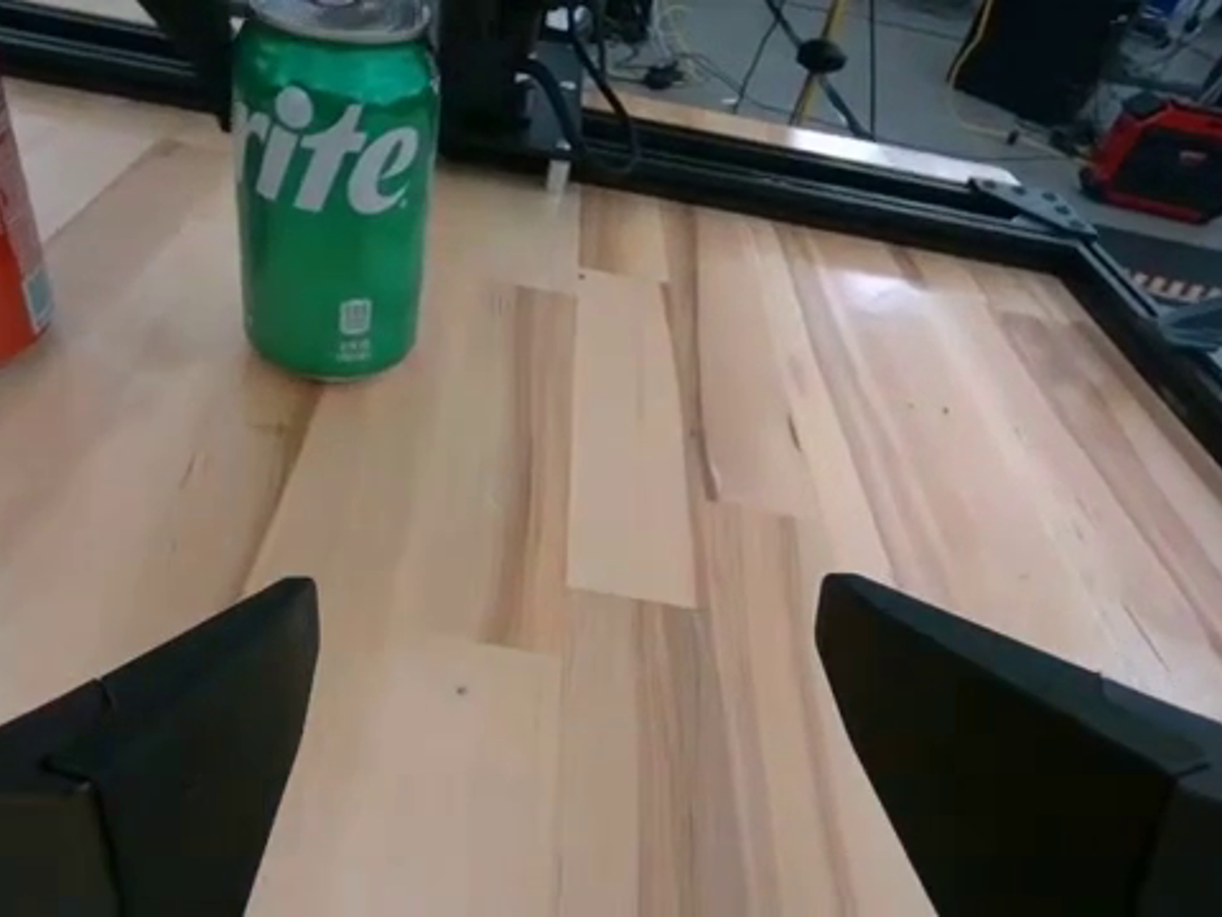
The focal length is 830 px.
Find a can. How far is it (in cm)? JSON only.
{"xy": [334, 59], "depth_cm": 23.3}
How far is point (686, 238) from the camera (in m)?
0.45
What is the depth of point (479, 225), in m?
0.42
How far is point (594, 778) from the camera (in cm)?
20.8
